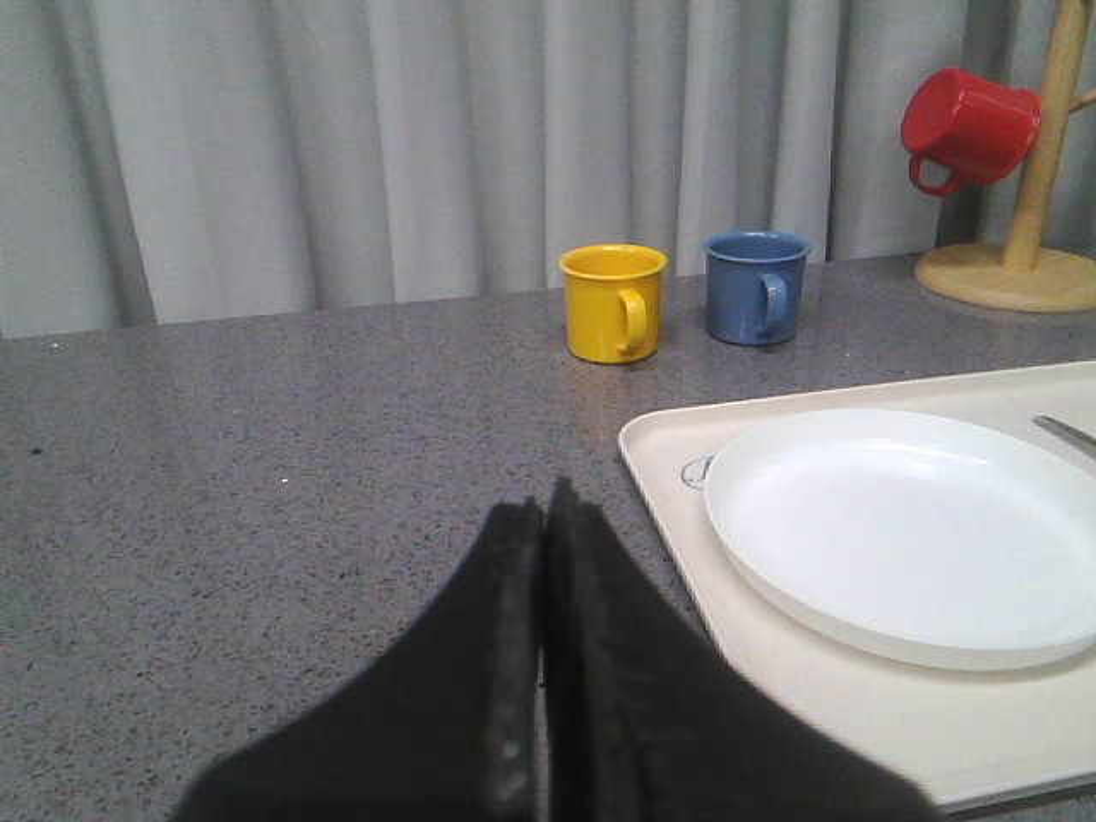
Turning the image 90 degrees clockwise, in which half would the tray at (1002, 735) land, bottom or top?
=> Bottom.
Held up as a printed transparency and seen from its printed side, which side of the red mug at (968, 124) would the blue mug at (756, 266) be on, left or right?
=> Left.
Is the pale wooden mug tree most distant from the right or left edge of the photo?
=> Left.
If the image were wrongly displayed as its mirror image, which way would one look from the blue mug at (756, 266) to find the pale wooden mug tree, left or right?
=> Left.
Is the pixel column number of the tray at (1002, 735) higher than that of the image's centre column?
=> Yes.
